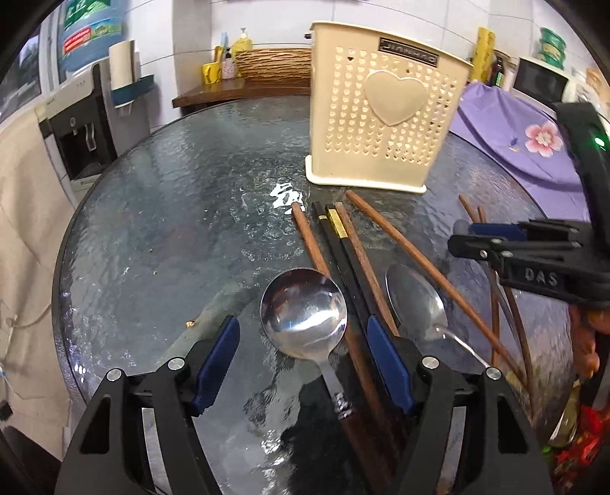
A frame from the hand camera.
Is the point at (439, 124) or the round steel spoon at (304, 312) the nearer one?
the round steel spoon at (304, 312)
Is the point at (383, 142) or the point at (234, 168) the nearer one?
the point at (383, 142)
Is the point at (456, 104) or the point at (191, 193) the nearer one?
the point at (456, 104)
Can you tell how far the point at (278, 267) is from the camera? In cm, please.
approx. 15.7 cm
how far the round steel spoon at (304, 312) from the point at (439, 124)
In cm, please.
approx. 19.8 cm
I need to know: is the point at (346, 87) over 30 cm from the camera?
nope
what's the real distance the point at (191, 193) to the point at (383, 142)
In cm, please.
approx. 19.0 cm
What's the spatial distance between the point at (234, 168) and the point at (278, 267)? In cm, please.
approx. 14.9 cm
